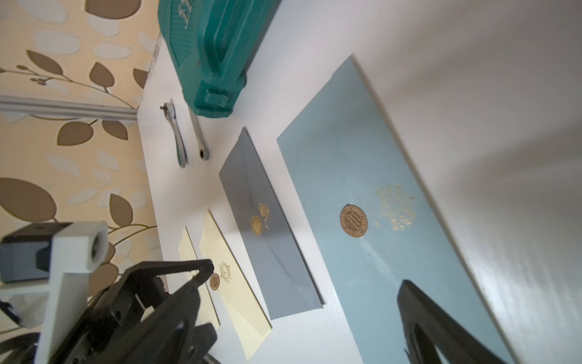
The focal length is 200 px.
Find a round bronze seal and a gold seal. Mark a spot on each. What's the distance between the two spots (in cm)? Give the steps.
Round bronze seal: pixel (352, 216), depth ≈ 17.5 cm
Gold seal: pixel (255, 221), depth ≈ 28.0 cm
Difference across the image ≈ 10.7 cm
Depth difference = 28.0 - 17.5 = 10.5 cm
Straight-line distance = √(difference across the image² + depth difference²) = √(10.7² + 10.5²) = 15.0 cm
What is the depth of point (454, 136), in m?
0.124
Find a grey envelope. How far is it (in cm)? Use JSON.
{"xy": [288, 288], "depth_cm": 24.6}
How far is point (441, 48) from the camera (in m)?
0.124
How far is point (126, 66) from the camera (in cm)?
56.6
